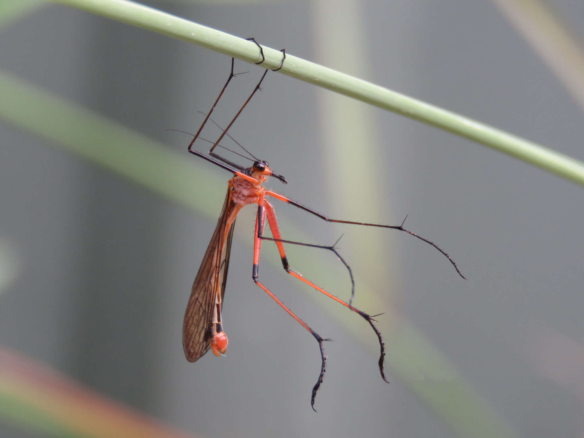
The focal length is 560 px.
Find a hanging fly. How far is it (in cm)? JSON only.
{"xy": [221, 246], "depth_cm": 6.5}
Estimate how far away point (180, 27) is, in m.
0.041
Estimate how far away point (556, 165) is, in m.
0.045
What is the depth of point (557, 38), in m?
0.075
